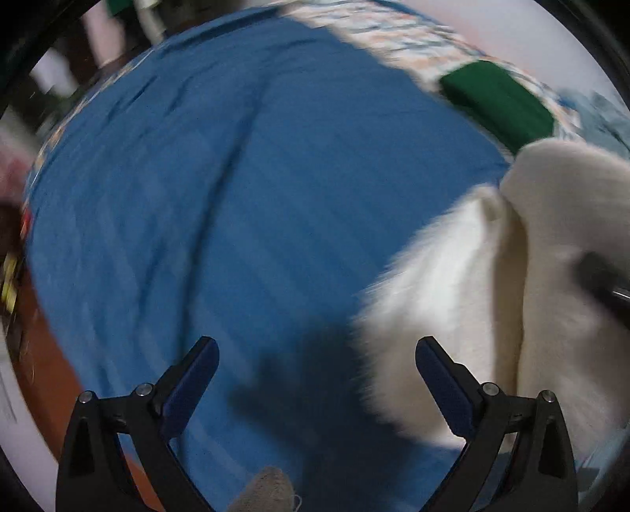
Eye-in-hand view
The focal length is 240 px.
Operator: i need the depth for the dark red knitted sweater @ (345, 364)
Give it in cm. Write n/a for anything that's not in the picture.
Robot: n/a
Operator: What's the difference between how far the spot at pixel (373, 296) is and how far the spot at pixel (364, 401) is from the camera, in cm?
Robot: It's 2.7 centimeters deeper.
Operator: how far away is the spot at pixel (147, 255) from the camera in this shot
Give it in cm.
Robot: Roughly 18.8 centimeters.
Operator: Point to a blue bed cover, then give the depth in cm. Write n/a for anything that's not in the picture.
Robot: (236, 197), 21.6 centimeters
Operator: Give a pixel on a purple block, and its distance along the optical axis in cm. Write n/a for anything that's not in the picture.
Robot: n/a
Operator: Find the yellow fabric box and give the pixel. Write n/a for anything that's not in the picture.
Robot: n/a
